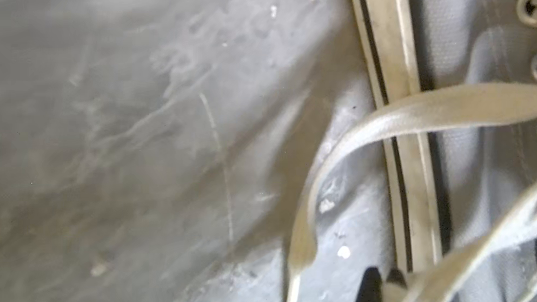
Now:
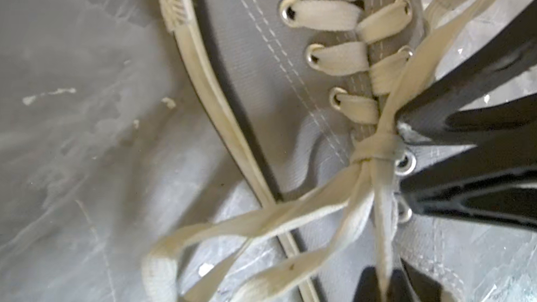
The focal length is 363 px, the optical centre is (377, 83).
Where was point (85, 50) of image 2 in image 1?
out of view
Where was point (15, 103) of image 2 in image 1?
out of view
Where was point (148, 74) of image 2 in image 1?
out of view
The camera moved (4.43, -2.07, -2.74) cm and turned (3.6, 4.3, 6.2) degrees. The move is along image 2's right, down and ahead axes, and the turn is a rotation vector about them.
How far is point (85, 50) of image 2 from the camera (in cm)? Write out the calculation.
In image 1: out of view, so can't triangulate
Depth by eye ≈ 11.1 cm
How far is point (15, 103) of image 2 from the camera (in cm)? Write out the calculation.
In image 1: out of view, so can't triangulate
Depth by eye ≈ 10.3 cm
